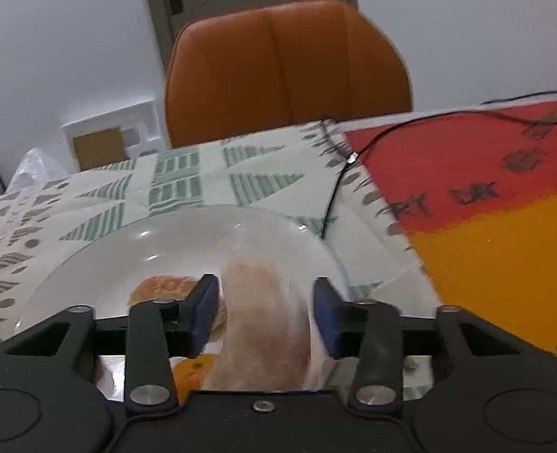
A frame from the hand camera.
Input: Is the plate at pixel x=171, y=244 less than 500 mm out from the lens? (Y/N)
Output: Y.
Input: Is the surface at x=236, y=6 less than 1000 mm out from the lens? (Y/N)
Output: N.
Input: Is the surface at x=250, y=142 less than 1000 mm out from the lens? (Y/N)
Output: Y.
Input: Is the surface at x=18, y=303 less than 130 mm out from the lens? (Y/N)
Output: N.
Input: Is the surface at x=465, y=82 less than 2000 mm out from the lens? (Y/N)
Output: Y.
